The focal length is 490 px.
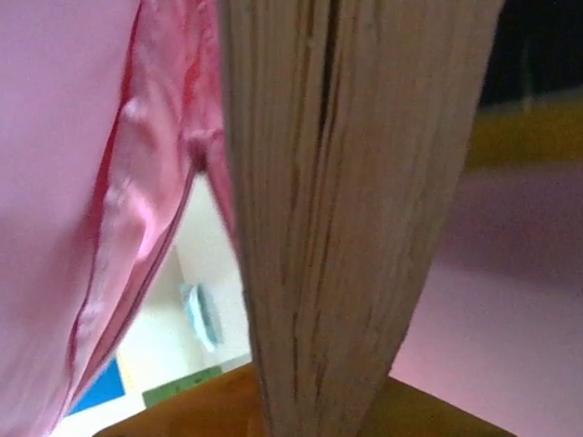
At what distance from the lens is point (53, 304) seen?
17.8 cm

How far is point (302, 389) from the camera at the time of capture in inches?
2.38

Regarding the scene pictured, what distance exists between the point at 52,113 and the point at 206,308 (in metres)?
0.523

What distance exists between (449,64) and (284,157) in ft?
0.067

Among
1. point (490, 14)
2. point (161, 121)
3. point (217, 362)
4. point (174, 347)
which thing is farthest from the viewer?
point (174, 347)

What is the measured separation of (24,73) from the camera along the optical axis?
155 mm

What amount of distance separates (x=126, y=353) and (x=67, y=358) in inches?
26.56

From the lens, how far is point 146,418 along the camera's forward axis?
0.070m

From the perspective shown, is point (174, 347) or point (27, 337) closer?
point (27, 337)

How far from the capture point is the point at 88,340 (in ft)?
0.643

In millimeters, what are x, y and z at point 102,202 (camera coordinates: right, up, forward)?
(-76, 6, 199)

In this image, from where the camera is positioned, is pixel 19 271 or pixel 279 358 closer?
pixel 279 358

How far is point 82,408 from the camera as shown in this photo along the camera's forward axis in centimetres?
78.5

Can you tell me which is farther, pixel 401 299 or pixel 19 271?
pixel 19 271

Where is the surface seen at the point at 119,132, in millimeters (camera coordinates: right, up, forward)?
(-72, 36, 207)

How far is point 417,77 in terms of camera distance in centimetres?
5.2

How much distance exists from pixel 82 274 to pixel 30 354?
34 mm

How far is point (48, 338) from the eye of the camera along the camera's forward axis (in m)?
0.176

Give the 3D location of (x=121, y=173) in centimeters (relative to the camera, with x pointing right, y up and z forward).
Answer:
(-7.2, 1.9, 20.7)

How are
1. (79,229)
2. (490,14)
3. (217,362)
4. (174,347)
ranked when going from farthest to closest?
1. (174,347)
2. (217,362)
3. (79,229)
4. (490,14)

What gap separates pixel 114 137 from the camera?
20.5 cm

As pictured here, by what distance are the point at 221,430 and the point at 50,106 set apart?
0.455 ft
